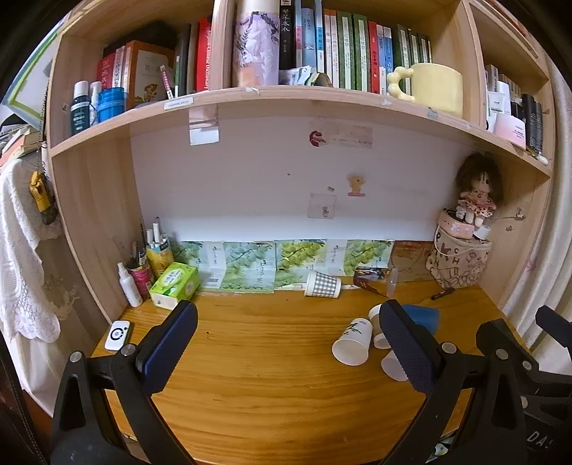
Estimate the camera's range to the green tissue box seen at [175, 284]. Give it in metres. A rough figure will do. Around 0.51 metres.
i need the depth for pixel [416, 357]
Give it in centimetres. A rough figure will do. Maybe 7 centimetres.
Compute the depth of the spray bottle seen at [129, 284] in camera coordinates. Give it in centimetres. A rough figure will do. Close to 47 centimetres.
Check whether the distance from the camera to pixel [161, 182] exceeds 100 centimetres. No.
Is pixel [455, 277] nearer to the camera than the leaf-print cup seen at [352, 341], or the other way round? Should be the leaf-print cup seen at [352, 341].
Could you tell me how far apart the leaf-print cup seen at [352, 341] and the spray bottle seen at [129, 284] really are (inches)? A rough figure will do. Somewhere around 22 inches.
